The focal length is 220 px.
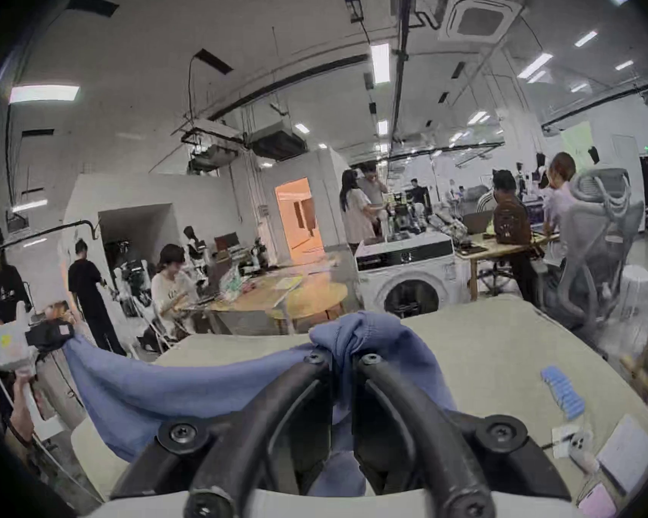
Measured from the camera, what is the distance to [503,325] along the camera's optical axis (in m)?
0.629

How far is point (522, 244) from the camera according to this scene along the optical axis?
89.9 cm

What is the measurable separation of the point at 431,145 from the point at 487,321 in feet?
25.739

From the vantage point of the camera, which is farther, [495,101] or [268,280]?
[495,101]

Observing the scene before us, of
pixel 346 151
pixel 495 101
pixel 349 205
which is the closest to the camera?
pixel 349 205

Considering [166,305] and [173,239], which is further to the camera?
[173,239]

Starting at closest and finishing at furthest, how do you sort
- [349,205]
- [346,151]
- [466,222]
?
[466,222]
[349,205]
[346,151]

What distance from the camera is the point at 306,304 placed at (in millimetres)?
1808

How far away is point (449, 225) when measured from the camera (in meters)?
1.282

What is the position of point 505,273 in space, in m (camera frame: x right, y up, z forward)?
(1.902, -0.167, 1.750)

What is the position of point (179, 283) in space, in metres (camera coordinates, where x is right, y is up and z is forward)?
(-1.220, -0.215, 1.569)

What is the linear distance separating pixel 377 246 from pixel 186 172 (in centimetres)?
599.0

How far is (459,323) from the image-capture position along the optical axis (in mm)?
769

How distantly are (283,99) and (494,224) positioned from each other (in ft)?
22.369

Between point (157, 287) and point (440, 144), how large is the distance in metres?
8.522

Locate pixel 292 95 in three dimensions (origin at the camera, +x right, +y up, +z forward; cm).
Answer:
(-103.1, 493.7, 529.9)

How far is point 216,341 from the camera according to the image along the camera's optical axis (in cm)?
114.1

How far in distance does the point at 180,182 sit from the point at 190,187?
0.325 meters

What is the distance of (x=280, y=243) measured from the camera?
6585mm

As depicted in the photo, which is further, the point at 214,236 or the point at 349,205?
the point at 214,236

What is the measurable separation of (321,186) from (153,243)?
494.4cm

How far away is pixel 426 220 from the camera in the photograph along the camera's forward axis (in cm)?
141.4

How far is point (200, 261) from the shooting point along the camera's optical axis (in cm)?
349.0
